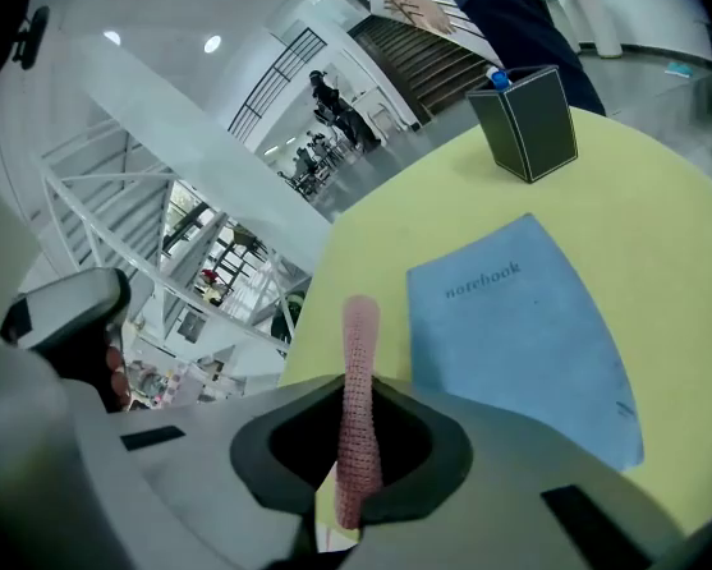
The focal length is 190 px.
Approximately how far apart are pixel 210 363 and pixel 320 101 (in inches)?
175.47

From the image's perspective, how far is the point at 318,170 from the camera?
4.309 metres

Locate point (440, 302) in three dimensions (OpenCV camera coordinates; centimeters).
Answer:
(8.0, 1.7, 17.5)

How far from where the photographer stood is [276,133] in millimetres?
4647

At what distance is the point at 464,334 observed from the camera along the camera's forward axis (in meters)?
0.144

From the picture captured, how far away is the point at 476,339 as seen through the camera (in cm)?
13.5

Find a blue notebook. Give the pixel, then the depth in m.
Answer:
(528,338), 0.107 m

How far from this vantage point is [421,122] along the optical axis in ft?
5.683

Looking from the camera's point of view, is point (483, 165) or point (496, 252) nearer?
point (496, 252)

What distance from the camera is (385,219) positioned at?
1.183 ft

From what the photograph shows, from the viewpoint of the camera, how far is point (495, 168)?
22.5cm

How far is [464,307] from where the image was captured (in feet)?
0.512

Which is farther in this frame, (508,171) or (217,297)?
(217,297)

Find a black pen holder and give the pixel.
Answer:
[528, 124]

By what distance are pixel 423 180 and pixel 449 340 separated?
31.9 cm

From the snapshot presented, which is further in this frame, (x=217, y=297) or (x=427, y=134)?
(x=217, y=297)

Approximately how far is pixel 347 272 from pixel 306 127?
20.990 feet

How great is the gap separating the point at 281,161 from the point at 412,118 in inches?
193.54

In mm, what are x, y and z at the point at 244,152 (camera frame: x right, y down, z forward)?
(-551, -651, 768)

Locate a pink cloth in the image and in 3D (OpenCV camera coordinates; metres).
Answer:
(358,343), at (0.001, 0.031, 0.102)
